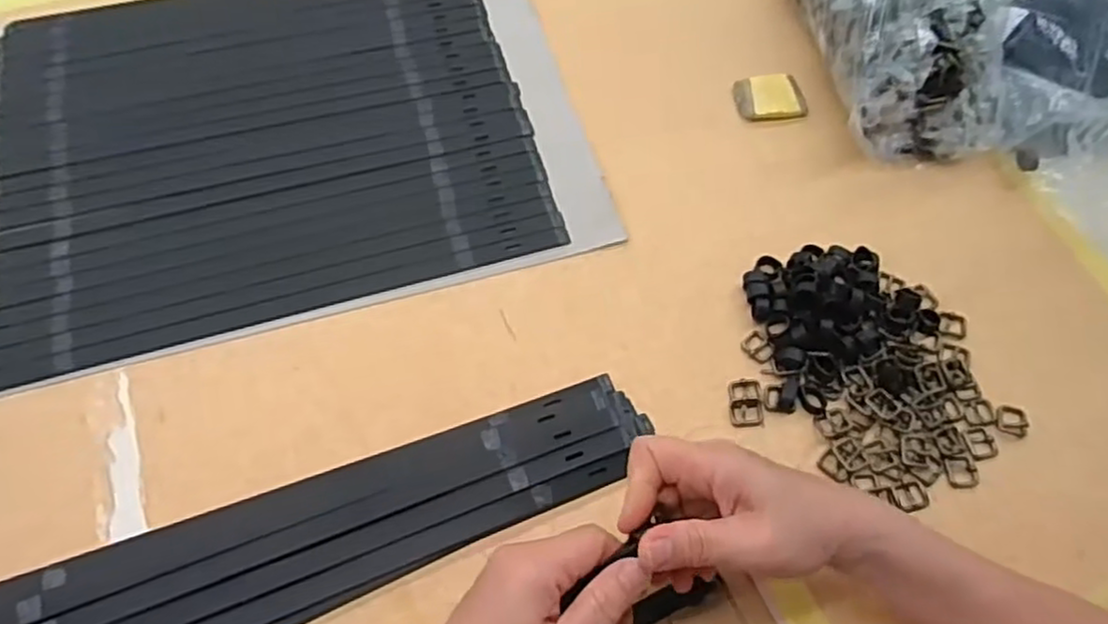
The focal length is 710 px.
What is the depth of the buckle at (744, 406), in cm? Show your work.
Edge pixels: (746, 378), (746, 428)
Actual span ~ 3.4 cm
Apparent span = 428 - 378 = 50 px
Distance = focal length * actual span / apparent span = 710 * 3.4 / 50 = 48.3 cm
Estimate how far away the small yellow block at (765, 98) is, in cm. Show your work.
Edge pixels: (733, 98), (805, 98)
Actual span ~ 6.0 cm
Apparent span = 805 - 733 = 72 px
Distance = focal length * actual span / apparent span = 710 * 6.0 / 72 = 59.2 cm
